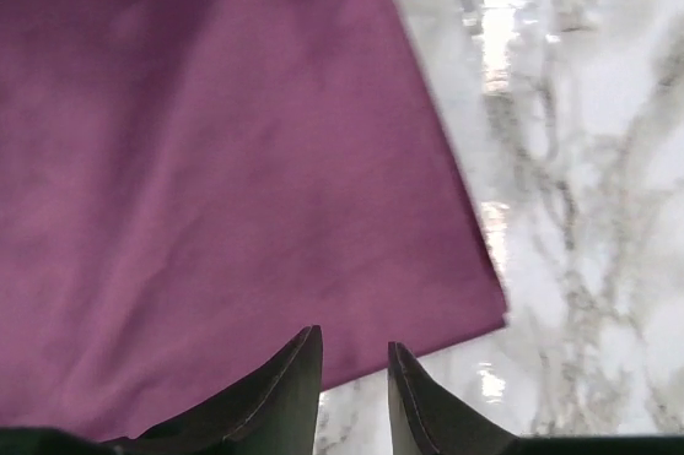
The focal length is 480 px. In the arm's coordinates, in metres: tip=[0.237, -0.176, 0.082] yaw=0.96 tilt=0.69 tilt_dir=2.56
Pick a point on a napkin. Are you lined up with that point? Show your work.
Napkin: pixel (193, 177)
Going straight down, the gripper lands at: (357, 307)
Offset right in the image ≈ -0.070 m
Offset up in the image ≈ 0.058 m
Image right, in the arm's axes = (cos(yaw), sin(yaw)) = (cos(0.96), sin(0.96)) = (0.574, 0.819)
Image up, in the arm's axes = (-sin(yaw), cos(yaw)) = (-0.819, 0.574)
Move = offset right · image right + offset up · image up = -0.070 · (0.574, 0.819) + 0.058 · (-0.819, 0.574) = (-0.088, -0.024) m
Target = tip + move = (0.237, -0.176) + (-0.088, -0.024) = (0.149, -0.200) m
Distance to move = √((-0.088)² + (-0.024)²) = 0.091 m
Lined up (within 0.02 m)? 0.091 ≥ 0.02, so no
